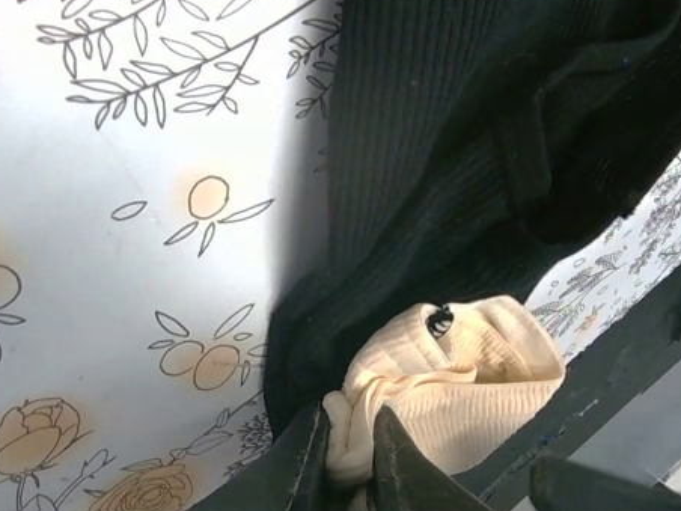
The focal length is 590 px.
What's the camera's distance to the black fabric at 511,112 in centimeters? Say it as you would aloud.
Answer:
thirteen centimetres
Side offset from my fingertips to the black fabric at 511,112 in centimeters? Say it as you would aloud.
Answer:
right: four centimetres
